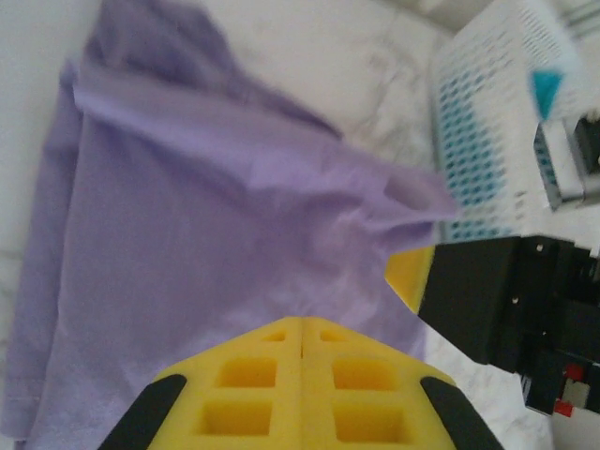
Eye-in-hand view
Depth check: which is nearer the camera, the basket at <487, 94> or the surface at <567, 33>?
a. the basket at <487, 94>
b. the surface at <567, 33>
a.
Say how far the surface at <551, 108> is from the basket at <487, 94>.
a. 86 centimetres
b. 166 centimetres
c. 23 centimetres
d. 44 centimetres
c.
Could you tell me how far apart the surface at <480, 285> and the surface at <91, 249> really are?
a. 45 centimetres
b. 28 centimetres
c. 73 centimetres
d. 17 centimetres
d.
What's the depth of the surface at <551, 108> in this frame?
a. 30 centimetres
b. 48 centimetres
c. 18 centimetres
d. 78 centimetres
b.
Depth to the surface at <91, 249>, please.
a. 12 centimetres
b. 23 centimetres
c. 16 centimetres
c.
